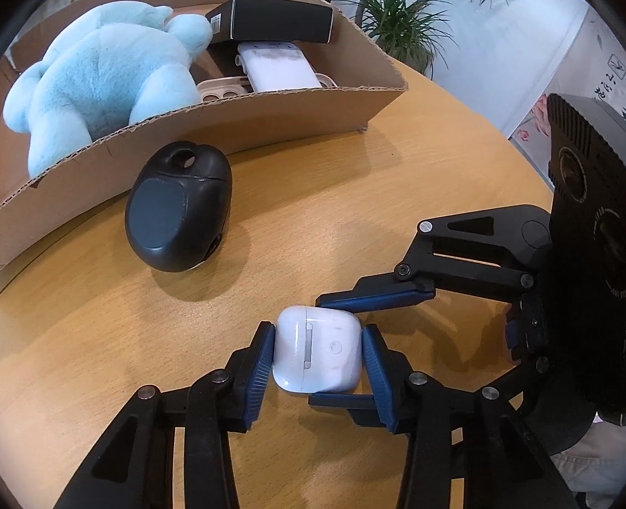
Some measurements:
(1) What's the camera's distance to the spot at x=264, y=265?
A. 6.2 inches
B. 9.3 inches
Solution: A. 6.2 inches
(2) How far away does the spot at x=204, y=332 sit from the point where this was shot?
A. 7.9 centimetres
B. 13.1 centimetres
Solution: B. 13.1 centimetres
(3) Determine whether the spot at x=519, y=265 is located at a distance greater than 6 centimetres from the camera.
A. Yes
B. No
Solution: A. Yes
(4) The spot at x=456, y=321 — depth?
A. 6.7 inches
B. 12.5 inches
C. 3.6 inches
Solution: A. 6.7 inches
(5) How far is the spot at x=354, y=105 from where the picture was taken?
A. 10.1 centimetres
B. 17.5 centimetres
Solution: B. 17.5 centimetres
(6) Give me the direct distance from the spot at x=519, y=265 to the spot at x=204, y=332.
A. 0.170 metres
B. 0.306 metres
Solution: A. 0.170 metres
